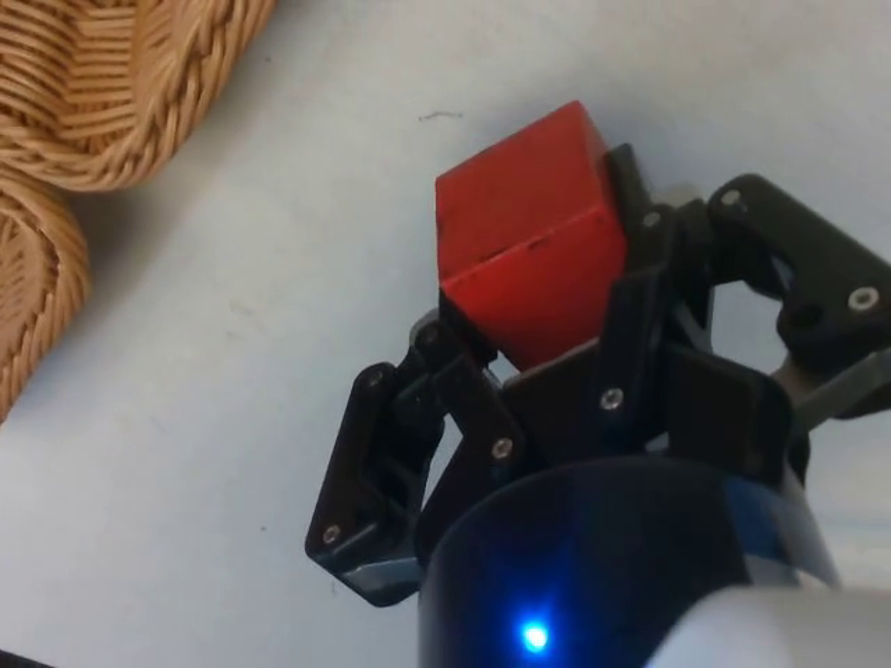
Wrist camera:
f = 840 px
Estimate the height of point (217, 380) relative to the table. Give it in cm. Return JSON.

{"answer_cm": 0.0}

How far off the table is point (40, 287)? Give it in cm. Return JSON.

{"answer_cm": 6.6}

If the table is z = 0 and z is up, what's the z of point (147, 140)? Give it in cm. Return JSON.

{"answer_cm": 6.6}

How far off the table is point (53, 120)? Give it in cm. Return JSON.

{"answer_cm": 5.5}

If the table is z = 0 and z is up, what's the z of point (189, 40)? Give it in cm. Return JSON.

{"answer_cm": 6.4}

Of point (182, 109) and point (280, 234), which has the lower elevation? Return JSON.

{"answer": "point (280, 234)"}

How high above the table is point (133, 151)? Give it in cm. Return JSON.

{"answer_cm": 6.7}

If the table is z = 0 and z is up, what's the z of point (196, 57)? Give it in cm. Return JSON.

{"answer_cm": 6.2}

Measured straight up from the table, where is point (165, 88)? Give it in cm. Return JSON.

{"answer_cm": 6.6}

